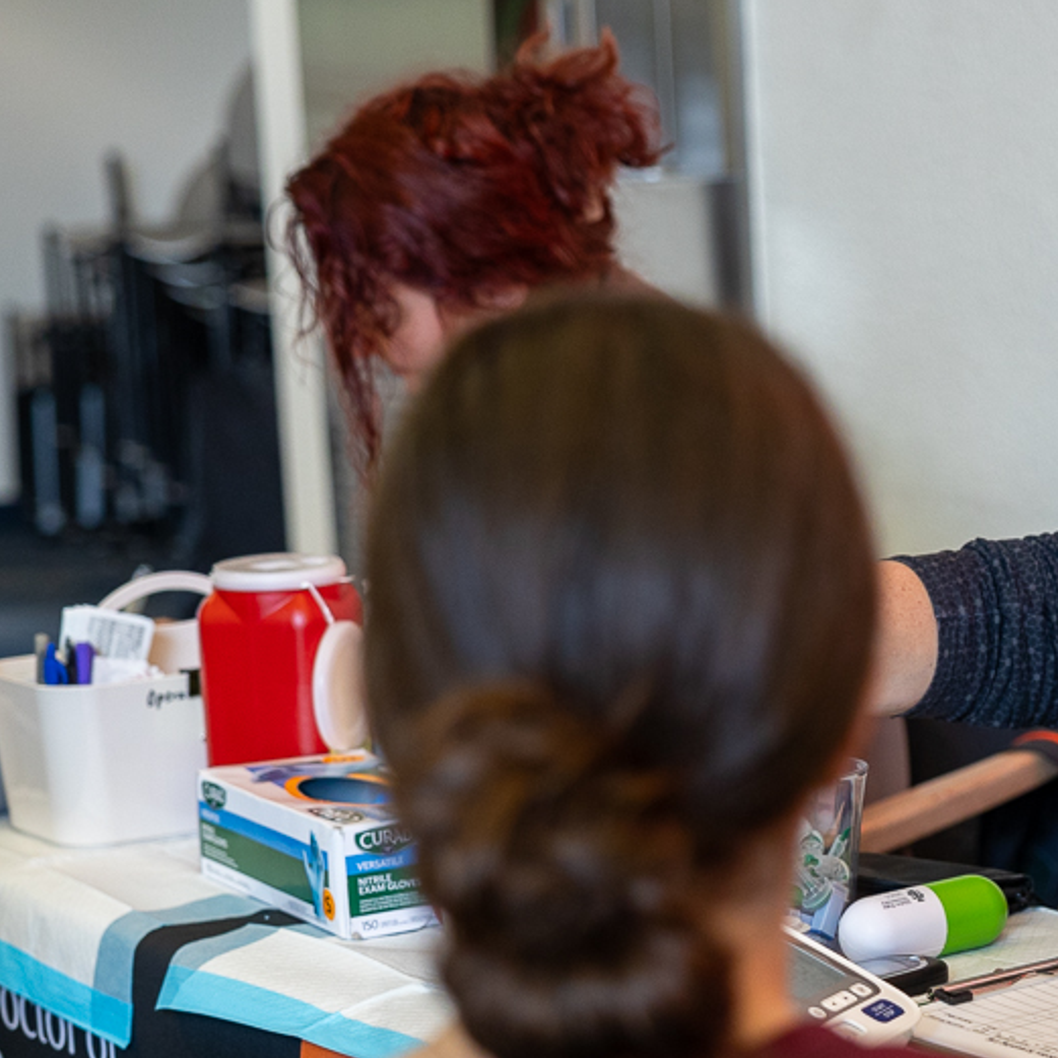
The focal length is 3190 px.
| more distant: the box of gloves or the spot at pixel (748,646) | the box of gloves |
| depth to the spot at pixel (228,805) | 6 ft |
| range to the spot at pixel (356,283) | 7 ft |
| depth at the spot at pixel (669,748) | 3 ft |
